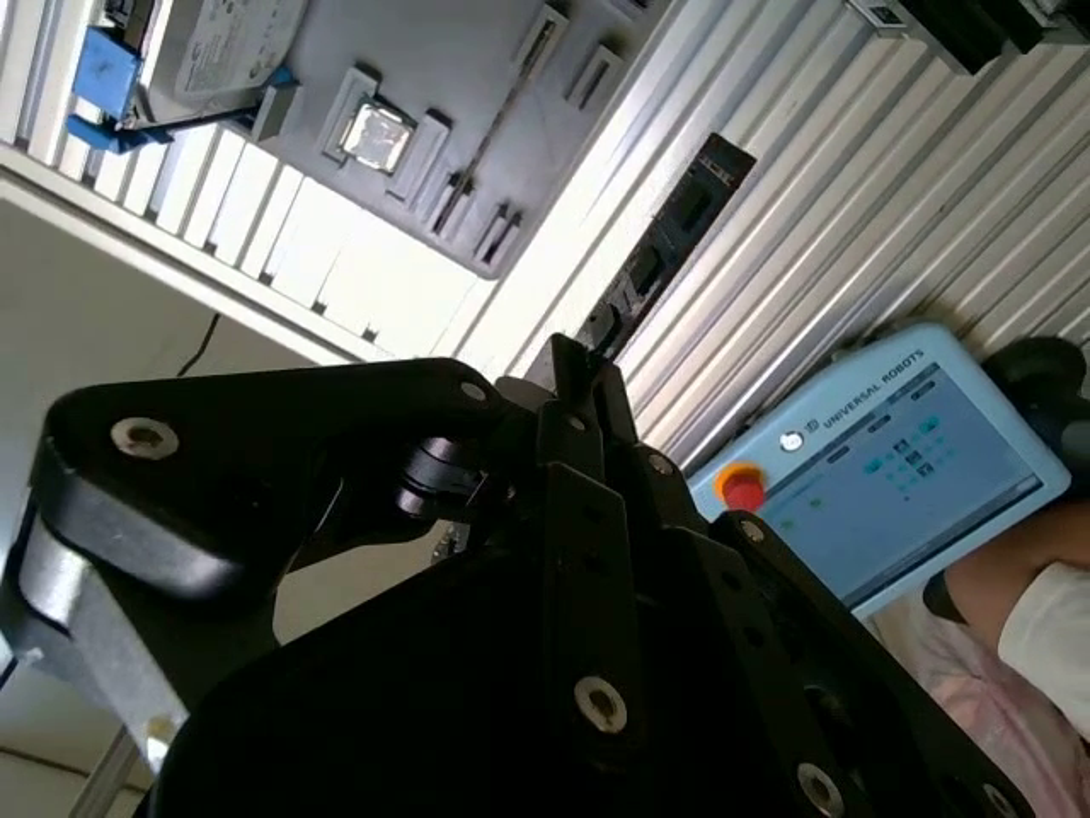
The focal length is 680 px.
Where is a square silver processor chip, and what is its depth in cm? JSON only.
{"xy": [377, 137], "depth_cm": 39.8}
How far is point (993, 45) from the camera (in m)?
0.261
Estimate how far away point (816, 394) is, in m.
0.461
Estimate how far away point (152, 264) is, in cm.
45.2
